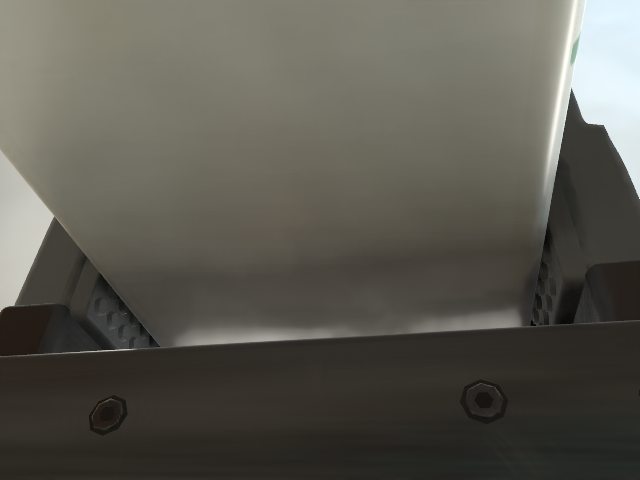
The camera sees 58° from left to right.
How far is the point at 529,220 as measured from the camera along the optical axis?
0.075m

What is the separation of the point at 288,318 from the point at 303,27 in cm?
5.2

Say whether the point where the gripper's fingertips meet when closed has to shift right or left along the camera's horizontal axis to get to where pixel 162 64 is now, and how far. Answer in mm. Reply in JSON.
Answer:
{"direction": "left", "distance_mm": 20}

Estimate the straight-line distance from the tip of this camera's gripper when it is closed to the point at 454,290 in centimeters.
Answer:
5.3

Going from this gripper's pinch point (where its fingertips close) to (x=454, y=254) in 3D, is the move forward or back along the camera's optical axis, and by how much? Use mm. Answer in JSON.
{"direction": "back", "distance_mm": 49}

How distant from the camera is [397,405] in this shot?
6.3 centimetres

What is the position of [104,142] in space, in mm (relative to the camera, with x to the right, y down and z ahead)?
(-25, -11, 66)

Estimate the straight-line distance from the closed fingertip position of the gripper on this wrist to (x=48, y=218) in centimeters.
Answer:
261.9

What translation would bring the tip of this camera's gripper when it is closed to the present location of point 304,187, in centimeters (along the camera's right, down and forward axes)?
(-0.6, 1.4, -5.9)

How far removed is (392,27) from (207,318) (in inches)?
2.33

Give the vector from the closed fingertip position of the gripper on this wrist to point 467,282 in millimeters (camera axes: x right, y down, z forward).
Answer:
(18, 26, -44)

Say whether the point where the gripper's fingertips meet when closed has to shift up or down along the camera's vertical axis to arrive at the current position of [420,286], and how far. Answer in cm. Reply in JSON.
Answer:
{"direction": "down", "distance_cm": 2.7}

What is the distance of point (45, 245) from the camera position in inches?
3.89

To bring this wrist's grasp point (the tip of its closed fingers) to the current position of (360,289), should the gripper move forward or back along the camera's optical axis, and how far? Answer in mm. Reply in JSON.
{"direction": "back", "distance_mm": 43}

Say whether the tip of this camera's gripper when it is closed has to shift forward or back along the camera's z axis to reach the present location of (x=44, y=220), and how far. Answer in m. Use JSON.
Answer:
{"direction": "forward", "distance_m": 2.340}

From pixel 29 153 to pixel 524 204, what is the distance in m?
0.061

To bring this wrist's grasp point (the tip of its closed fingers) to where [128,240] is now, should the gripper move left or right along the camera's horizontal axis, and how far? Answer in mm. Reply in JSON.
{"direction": "left", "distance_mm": 31}

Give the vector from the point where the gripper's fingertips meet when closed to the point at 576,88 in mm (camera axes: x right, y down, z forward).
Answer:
(1170, -673, 2515)

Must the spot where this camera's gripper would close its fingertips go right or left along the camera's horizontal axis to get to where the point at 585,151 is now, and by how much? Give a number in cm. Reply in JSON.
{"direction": "right", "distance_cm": 3.7}

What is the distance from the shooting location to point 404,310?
9.2 cm
